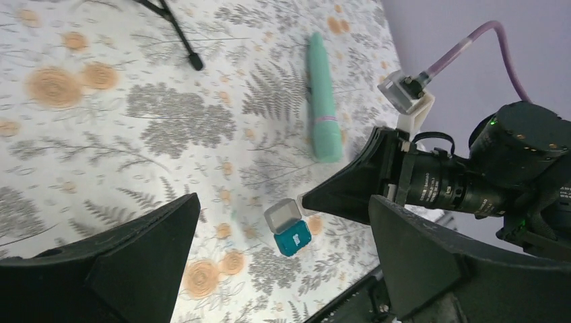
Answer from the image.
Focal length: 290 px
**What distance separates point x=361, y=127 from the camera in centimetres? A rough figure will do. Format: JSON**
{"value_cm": 58}

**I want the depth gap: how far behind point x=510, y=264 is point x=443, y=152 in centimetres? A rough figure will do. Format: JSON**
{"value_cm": 24}

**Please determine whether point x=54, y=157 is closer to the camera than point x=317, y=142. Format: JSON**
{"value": true}

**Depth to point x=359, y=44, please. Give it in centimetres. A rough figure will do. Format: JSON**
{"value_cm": 64}

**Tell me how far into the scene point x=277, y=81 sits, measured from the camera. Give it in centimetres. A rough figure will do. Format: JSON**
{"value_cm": 45}

